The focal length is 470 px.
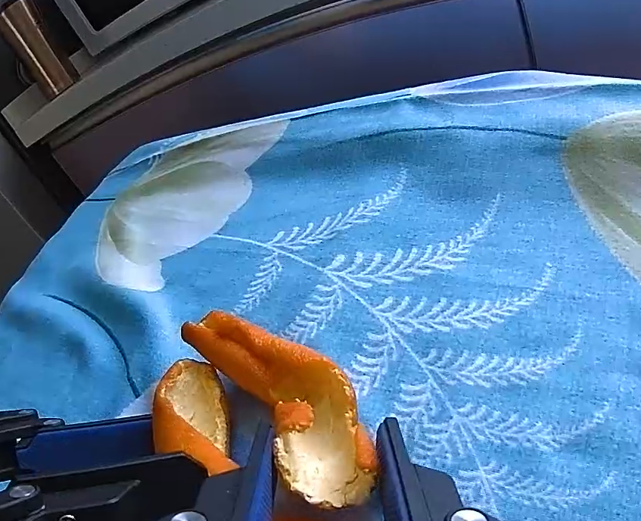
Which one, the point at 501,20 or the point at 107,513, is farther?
the point at 501,20

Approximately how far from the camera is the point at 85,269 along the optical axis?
0.917ft

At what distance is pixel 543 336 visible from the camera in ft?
0.412

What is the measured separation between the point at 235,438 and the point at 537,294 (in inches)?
4.22

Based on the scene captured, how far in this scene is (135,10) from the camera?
0.661 meters

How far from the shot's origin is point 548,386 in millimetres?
114

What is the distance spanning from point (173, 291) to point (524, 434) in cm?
17.0

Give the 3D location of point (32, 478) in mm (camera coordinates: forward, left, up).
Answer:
(90, 73, -51)

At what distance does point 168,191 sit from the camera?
30.7cm

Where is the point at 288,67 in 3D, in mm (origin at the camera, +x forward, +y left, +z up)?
(504, 36, 224)

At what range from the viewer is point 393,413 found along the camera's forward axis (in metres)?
0.128

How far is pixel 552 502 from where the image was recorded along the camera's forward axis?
9.1 cm

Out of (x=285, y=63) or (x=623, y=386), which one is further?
(x=285, y=63)

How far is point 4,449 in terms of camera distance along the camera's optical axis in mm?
122

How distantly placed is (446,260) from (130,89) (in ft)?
1.813

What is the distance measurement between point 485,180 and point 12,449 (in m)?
0.205

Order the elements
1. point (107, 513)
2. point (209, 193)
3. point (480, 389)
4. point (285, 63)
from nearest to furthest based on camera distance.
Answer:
point (107, 513), point (480, 389), point (209, 193), point (285, 63)

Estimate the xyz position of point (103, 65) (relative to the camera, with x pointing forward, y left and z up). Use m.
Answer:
(0.571, 0.304, 0.286)

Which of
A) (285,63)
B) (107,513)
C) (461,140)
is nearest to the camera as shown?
(107,513)

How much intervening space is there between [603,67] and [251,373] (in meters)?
0.480

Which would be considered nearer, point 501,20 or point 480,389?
point 480,389

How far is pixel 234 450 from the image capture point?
0.136m

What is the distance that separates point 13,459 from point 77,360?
9.5 centimetres
